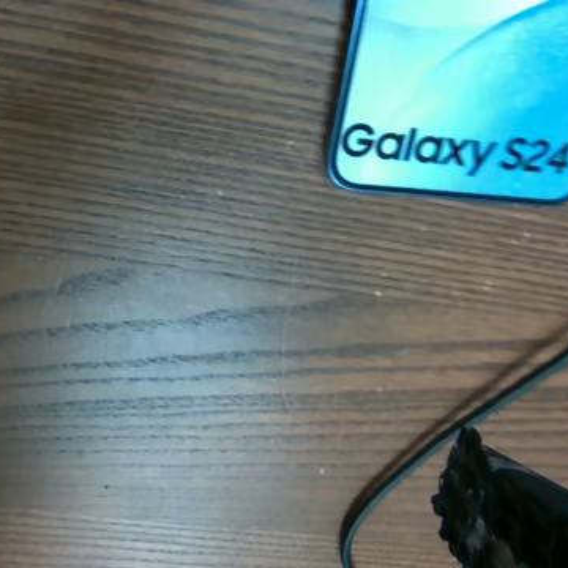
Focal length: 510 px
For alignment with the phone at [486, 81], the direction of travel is right.
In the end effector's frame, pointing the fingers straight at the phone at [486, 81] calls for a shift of 73 mm right and 62 mm up.
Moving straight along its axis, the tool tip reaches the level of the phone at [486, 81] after 72 mm.
